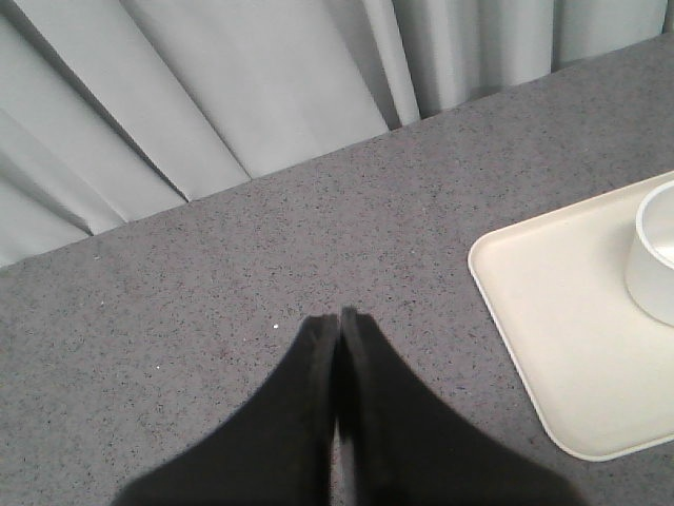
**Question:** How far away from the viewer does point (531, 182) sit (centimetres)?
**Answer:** About 55.1 cm.

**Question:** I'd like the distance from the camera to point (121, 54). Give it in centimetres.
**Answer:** About 50.2 cm.

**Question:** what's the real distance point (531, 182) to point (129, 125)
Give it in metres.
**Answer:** About 0.435 m.

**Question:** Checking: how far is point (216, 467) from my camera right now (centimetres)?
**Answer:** About 6.2 cm.

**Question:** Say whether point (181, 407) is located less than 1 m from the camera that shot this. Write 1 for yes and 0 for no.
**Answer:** 1

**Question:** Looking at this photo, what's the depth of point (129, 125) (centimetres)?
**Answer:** About 56.0 cm.

